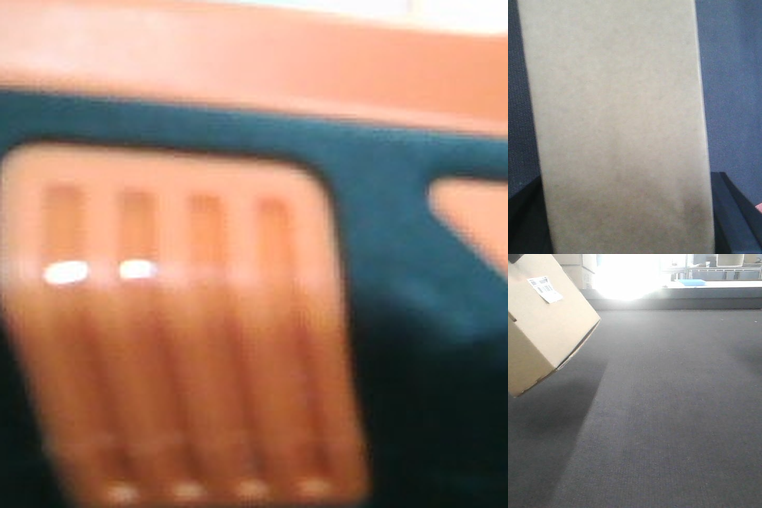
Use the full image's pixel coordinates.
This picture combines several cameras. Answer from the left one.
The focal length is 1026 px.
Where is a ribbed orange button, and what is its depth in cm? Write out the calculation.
Position in the image: (185, 334)
Edges: (5, 335), (347, 318)
Apparent size = √((347 - 5)² + (335 - 318)²) = 342 px
Real size ≈ 1.9 cm
Distance from the camera = focal length · real size / apparent size = 1026 · 1.9 / 342 = 5.7 cm
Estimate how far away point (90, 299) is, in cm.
5.8
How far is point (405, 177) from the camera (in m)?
0.065
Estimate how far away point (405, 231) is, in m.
0.062
